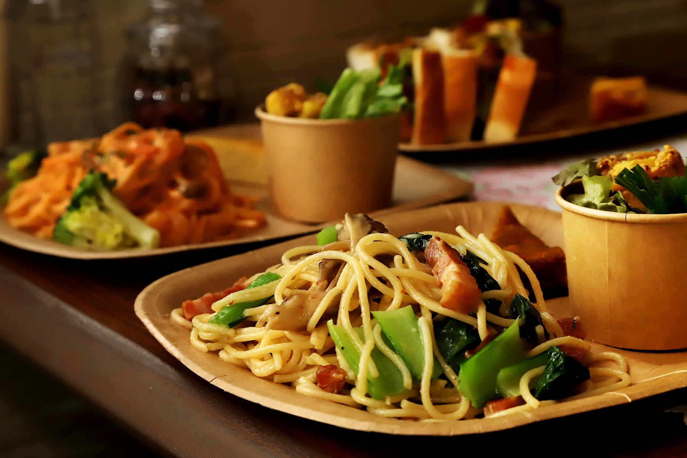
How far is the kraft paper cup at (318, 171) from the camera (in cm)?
121.5
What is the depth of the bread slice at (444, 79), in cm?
140.8
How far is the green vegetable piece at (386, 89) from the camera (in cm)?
121.1
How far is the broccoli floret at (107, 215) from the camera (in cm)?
118.8
